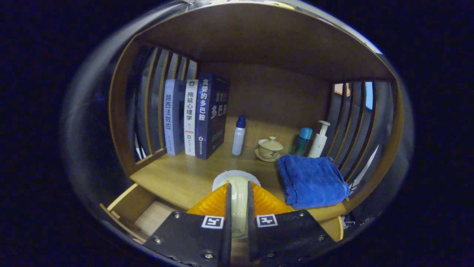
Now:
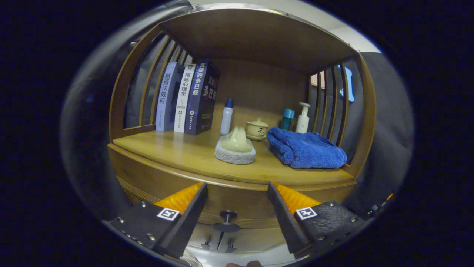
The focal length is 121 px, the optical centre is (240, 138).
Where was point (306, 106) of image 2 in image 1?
[326, 124]
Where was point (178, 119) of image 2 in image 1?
[188, 143]
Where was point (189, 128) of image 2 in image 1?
[199, 153]
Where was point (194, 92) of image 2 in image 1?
[200, 117]
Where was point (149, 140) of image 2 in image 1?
[162, 175]
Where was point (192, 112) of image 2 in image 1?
[200, 138]
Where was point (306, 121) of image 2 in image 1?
[323, 141]
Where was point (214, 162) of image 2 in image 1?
hidden
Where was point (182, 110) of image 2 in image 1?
[190, 135]
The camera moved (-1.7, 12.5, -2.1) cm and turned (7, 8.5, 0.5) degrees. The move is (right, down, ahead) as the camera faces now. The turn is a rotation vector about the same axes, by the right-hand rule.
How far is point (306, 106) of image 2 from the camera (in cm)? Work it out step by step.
Same point in image 1: (326, 124)
Lens distortion: too large to triangulate
Estimated depth: about 38.8 cm
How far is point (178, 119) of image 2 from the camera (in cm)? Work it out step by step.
Same point in image 1: (188, 143)
Lens distortion: too large to triangulate
Estimated depth: about 33.3 cm
